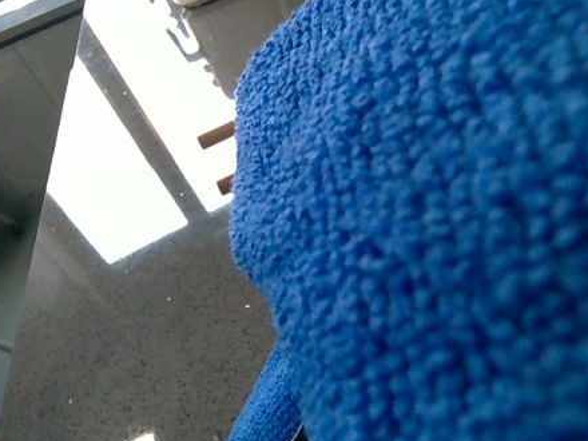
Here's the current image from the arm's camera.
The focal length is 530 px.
Q: If I'm looking through this camera, how far away is the spot at pixel (337, 258) (cm)? Leave out the unit.
A: 7.0
Q: How far from the camera would you say the towel near (520, 203) is (cm)? Leave out the unit.
A: 6.0
Q: Which of these is closer to the viewer: the spot at pixel (48, 384) or the spot at pixel (401, 330)?
A: spot at pixel (401, 330)
